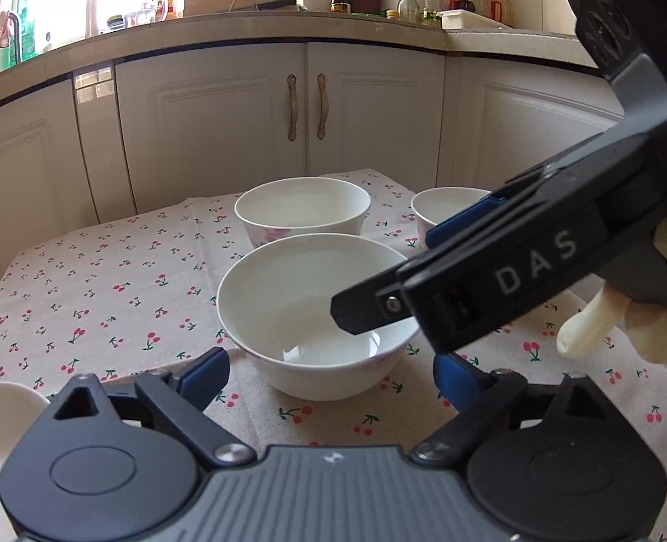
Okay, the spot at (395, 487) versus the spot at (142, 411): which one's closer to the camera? the spot at (395, 487)
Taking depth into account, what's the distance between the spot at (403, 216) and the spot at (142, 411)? 32.8 cm
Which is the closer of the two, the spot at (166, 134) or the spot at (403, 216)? the spot at (403, 216)
